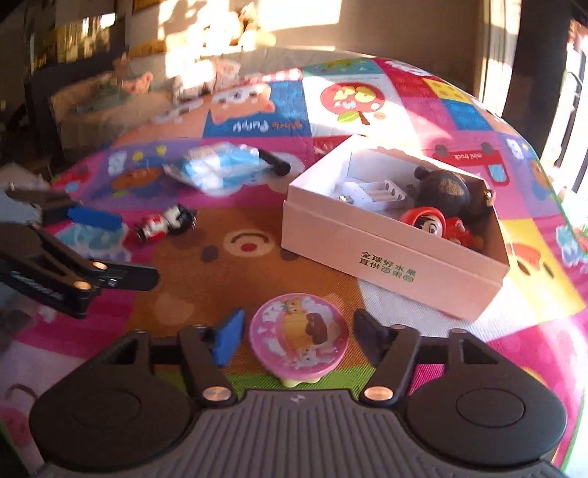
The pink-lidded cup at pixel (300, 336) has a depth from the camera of 5.7 in.
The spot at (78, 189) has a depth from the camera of 13.5 in.
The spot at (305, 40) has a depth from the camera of 46.8 in.
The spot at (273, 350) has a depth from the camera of 5.4 in.
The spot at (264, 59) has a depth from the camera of 44.7 in.
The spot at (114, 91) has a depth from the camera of 47.2 in.
